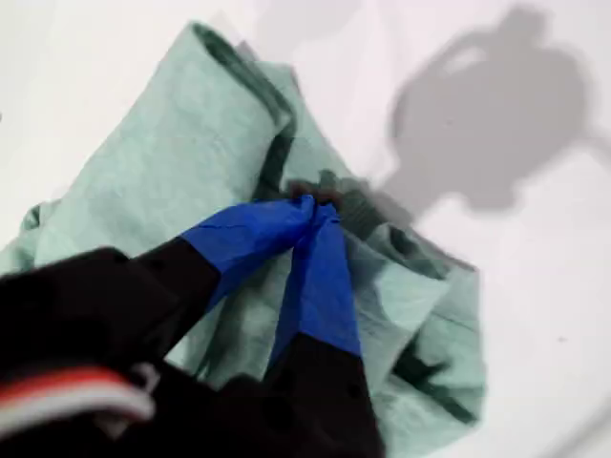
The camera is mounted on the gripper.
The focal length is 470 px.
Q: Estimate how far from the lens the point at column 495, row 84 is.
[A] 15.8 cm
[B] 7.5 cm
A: A
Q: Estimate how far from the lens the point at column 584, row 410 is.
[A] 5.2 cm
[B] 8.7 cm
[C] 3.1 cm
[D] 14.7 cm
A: D
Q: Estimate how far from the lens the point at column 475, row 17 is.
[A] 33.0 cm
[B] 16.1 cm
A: B
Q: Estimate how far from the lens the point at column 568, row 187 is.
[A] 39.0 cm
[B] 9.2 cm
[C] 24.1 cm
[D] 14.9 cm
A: D
